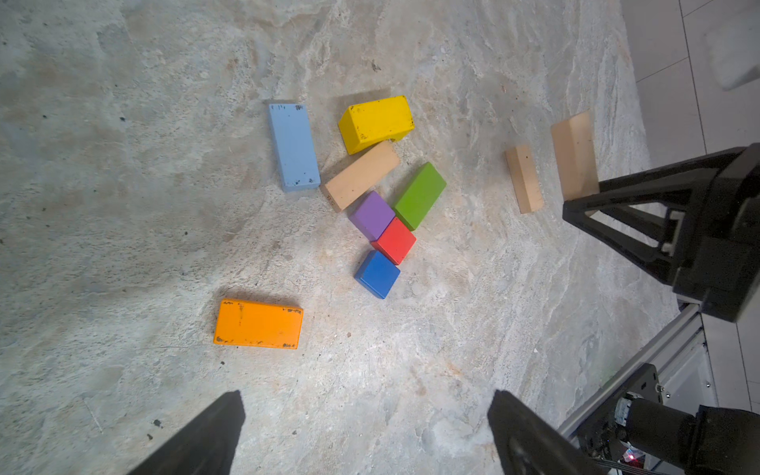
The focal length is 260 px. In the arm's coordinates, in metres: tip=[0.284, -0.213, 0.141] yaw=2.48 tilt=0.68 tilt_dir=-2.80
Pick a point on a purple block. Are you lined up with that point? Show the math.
Purple block: pixel (373, 215)
Where the gripper would land if lowered straight down: (300, 339)
Error right in the picture ≈ 0.060 m
Error up in the picture ≈ 0.094 m
Picture right, in the arm's axes = (cos(yaw), sin(yaw)) = (cos(2.48), sin(2.48)) = (-0.789, 0.614)
Picture up, in the arm's axes = (-sin(yaw), cos(yaw)) = (-0.614, -0.789)
Move = error right × picture right + error up × picture up = 0.060 × (-0.789, 0.614) + 0.094 × (-0.614, -0.789) = (-0.105, -0.037) m
New position = tip + move = (0.284, -0.213) + (-0.105, -0.037) = (0.179, -0.250) m
Length of the move = √((-0.105)² + (-0.037)²) = 0.111 m
Lined up (within 0.02 m)? 0.111 ≥ 0.02, so no
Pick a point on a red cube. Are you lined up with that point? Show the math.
Red cube: pixel (394, 243)
Where the gripper would land if lowered straight down: (300, 339)
Error right in the picture ≈ 0.082 m
Error up in the picture ≈ 0.072 m
Picture right, in the arm's axes = (cos(yaw), sin(yaw)) = (cos(2.48), sin(2.48)) = (-0.789, 0.614)
Picture up, in the arm's axes = (-sin(yaw), cos(yaw)) = (-0.614, -0.789)
Move = error right × picture right + error up × picture up = 0.082 × (-0.789, 0.614) + 0.072 × (-0.614, -0.789) = (-0.109, -0.006) m
New position = tip + move = (0.284, -0.213) + (-0.109, -0.006) = (0.175, -0.219) m
Length of the move = √((-0.109)² + (-0.006)²) = 0.109 m
Lined up (within 0.02 m)? 0.109 ≥ 0.02, so no
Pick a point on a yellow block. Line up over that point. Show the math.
Yellow block: pixel (376, 121)
Where the gripper would land if lowered straight down: (300, 339)
Error right in the picture ≈ 0.055 m
Error up in the picture ≈ 0.166 m
Picture right, in the arm's axes = (cos(yaw), sin(yaw)) = (cos(2.48), sin(2.48)) = (-0.789, 0.614)
Picture up, in the arm's axes = (-sin(yaw), cos(yaw)) = (-0.614, -0.789)
Move = error right × picture right + error up × picture up = 0.055 × (-0.789, 0.614) + 0.166 × (-0.614, -0.789) = (-0.145, -0.097) m
New position = tip + move = (0.284, -0.213) + (-0.145, -0.097) = (0.139, -0.310) m
Length of the move = √((-0.145)² + (-0.097)²) = 0.174 m
Lined up to begin with (within 0.02 m)? 0.174 ≥ 0.02, so no
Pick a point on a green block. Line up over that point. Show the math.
Green block: pixel (420, 195)
Where the gripper would land if lowered straight down: (300, 339)
Error right in the picture ≈ 0.109 m
Error up in the picture ≈ 0.117 m
Picture right, in the arm's axes = (cos(yaw), sin(yaw)) = (cos(2.48), sin(2.48)) = (-0.789, 0.614)
Picture up, in the arm's axes = (-sin(yaw), cos(yaw)) = (-0.614, -0.789)
Move = error right × picture right + error up × picture up = 0.109 × (-0.789, 0.614) + 0.117 × (-0.614, -0.789) = (-0.158, -0.025) m
New position = tip + move = (0.284, -0.213) + (-0.158, -0.025) = (0.126, -0.238) m
Length of the move = √((-0.158)² + (-0.025)²) = 0.160 m
Lined up to begin with (within 0.02 m)? 0.160 ≥ 0.02, so no
